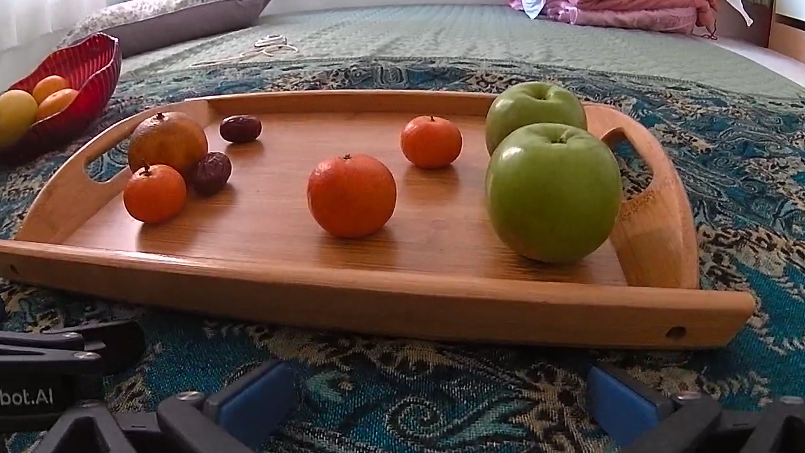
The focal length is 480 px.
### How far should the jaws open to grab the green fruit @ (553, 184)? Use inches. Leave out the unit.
2.1

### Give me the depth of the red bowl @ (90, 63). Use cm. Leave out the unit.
47.5

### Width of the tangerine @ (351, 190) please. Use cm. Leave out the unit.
4.0

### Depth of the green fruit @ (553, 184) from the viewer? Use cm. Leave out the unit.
17.1

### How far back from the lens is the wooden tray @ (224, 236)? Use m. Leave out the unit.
0.219

